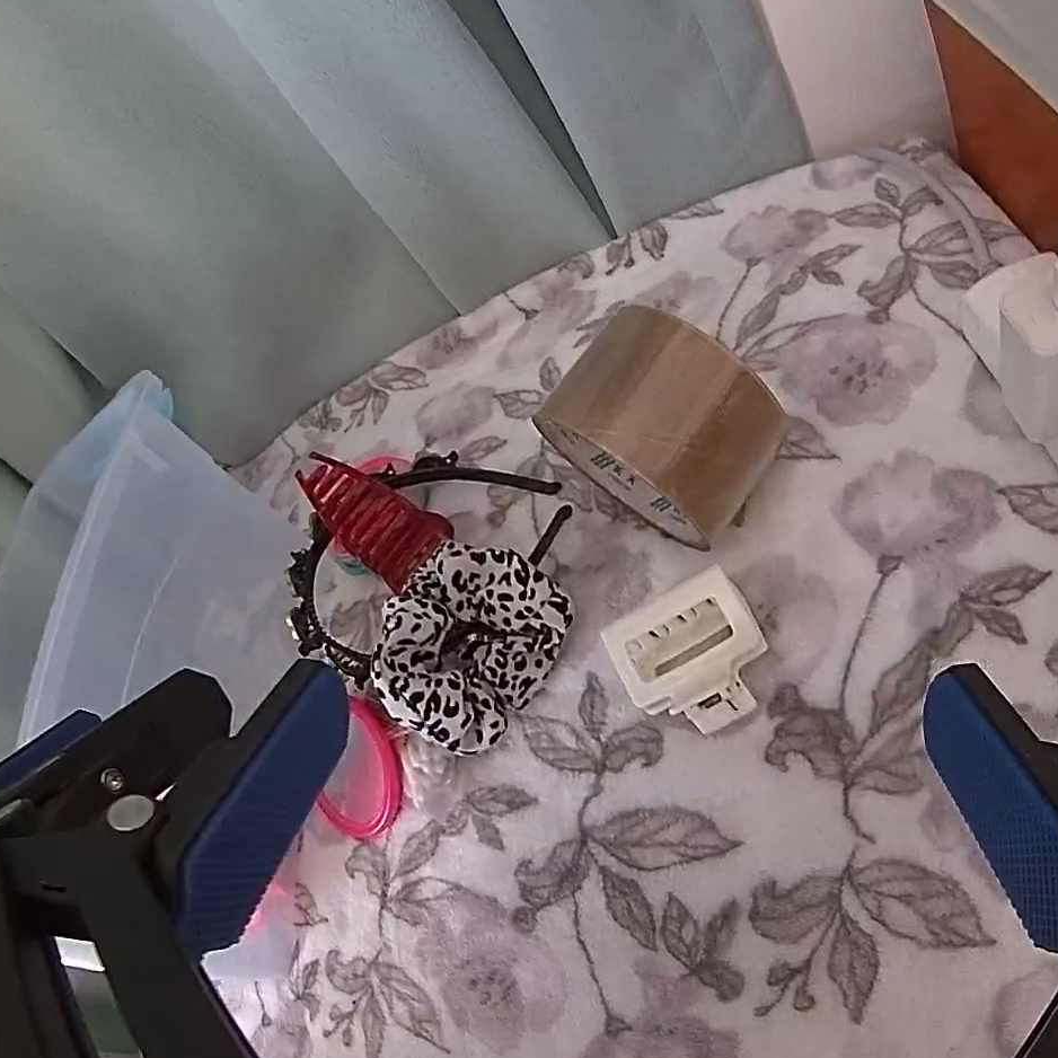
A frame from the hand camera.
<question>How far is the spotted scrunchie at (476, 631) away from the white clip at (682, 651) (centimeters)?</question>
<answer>Best guess: 8.4 centimeters.</answer>
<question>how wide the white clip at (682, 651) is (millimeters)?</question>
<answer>Close to 51 millimeters.</answer>
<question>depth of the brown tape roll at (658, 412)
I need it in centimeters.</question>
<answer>Maybe 23.1 centimeters.</answer>
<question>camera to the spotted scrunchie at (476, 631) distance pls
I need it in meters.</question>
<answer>0.263 meters from the camera.</answer>
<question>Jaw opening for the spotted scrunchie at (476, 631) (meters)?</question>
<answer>roughly 0.066 meters</answer>
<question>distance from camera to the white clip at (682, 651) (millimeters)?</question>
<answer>Roughly 234 millimeters.</answer>
